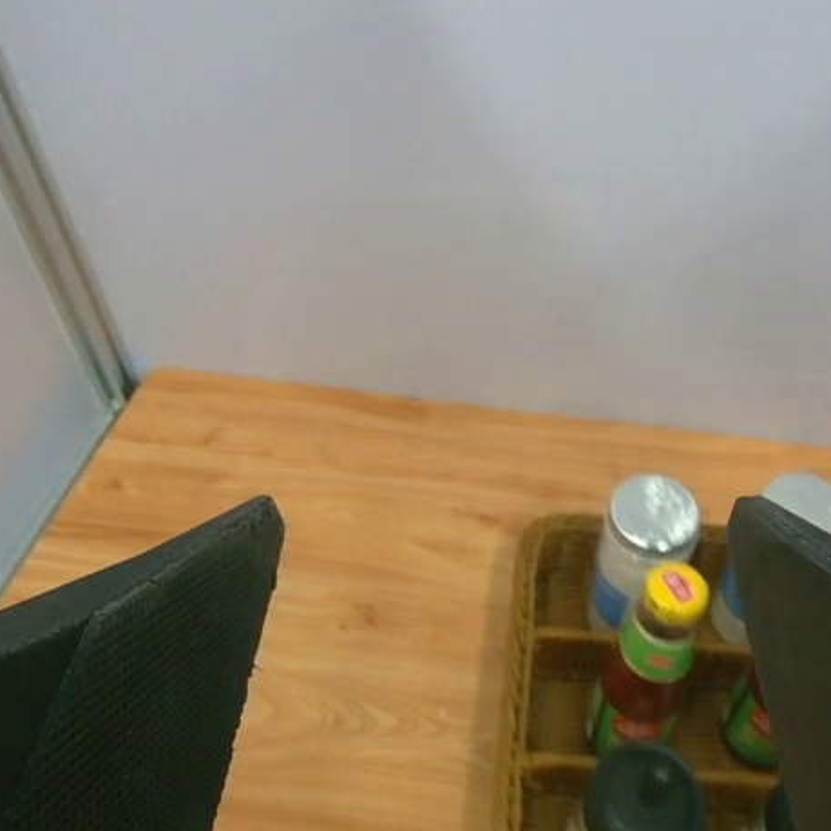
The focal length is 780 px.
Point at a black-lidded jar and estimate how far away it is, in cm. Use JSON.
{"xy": [645, 797], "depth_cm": 40.1}
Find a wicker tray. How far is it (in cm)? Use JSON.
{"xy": [544, 761], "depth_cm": 47.5}
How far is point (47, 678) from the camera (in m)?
0.07
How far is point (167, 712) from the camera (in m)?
0.10
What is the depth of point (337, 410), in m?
0.76
